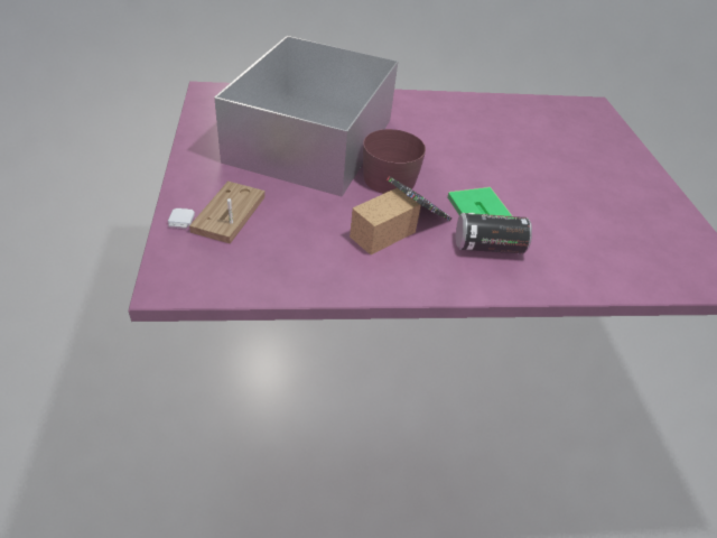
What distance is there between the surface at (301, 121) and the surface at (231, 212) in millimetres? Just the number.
211
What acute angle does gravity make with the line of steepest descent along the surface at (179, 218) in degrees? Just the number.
87
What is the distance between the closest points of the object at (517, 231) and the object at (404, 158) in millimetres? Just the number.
139
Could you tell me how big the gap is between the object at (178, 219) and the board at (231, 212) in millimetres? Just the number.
8
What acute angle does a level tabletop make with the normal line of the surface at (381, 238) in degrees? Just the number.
0
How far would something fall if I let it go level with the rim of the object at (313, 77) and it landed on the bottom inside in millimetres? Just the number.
142
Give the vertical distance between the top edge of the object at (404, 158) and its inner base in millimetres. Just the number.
73
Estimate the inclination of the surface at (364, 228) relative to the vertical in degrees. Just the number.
0
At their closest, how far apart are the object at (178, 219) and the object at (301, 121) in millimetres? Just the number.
164
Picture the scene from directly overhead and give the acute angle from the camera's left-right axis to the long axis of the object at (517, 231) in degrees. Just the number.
0
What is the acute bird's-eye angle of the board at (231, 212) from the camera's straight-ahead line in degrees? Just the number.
13
